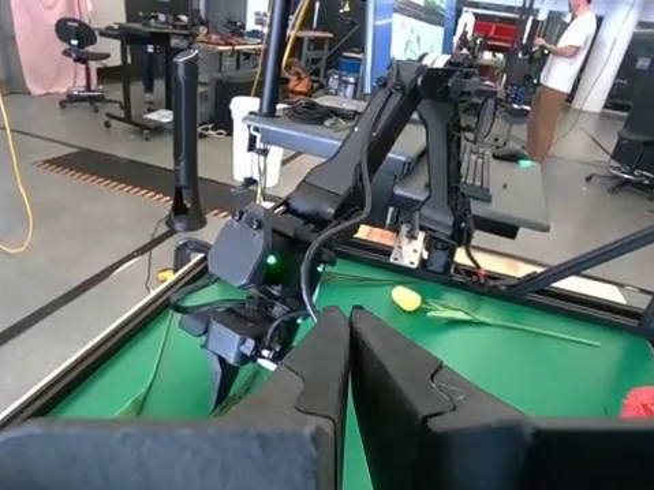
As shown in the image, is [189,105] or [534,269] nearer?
[534,269]

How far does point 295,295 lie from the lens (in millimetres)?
449

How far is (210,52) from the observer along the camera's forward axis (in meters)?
4.73

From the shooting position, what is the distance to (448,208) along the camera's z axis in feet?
2.35

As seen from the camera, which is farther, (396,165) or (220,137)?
(220,137)

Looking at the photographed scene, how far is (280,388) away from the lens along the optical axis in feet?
0.21

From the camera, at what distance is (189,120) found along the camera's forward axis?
2551 millimetres

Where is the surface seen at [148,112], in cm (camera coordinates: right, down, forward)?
(-192.6, -142.3, 467.8)

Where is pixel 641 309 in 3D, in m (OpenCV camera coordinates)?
(0.553, 0.113, 0.794)

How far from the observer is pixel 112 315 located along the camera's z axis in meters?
1.92

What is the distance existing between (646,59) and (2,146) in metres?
6.23

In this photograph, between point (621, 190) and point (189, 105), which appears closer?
point (189, 105)

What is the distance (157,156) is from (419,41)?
3.21 meters

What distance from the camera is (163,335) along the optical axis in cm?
58.3

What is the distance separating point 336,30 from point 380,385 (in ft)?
20.24

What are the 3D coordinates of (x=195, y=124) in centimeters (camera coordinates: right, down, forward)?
(-78.5, -71.7, 261.5)

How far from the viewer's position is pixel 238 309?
0.44 m

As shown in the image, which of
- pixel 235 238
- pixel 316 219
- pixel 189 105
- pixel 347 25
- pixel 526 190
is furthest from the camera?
pixel 347 25

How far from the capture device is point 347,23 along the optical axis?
551.8 cm

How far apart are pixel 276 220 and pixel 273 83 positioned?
0.86 metres

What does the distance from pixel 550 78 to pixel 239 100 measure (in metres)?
2.65

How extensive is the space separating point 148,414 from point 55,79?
229.35 inches

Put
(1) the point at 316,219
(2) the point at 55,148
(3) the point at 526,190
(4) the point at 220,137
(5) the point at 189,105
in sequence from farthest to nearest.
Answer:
(4) the point at 220,137
(2) the point at 55,148
(5) the point at 189,105
(3) the point at 526,190
(1) the point at 316,219
